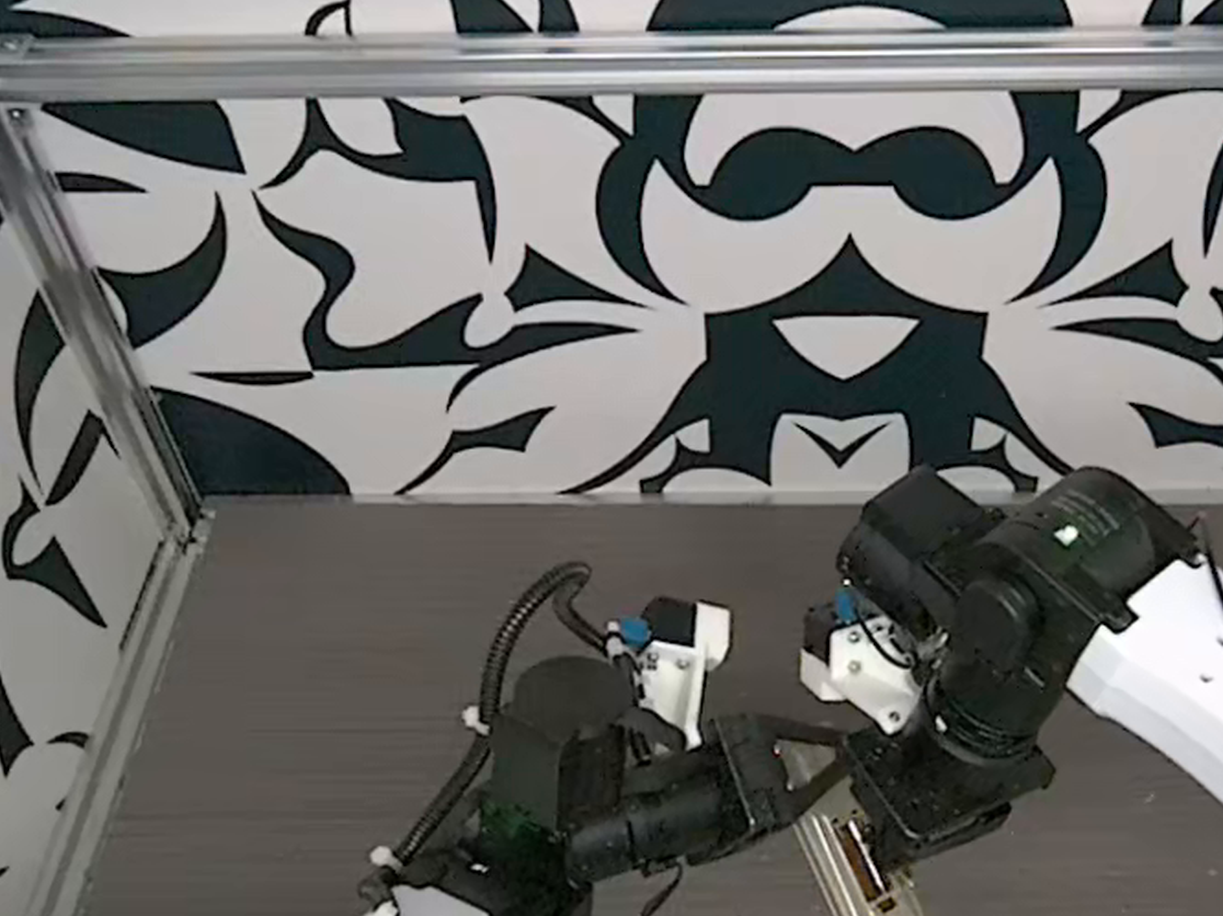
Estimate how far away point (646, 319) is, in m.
1.137
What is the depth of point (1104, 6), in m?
0.947
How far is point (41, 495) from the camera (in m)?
1.070
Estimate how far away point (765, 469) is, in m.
1.258
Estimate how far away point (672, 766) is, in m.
0.744
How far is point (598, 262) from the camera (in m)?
1.095
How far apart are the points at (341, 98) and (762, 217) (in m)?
0.315
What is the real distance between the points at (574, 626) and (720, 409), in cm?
47.0
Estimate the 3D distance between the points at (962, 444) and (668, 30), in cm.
44.2
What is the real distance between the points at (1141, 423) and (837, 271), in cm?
31.1
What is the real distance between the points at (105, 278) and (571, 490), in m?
0.407
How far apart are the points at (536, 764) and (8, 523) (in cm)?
60.7
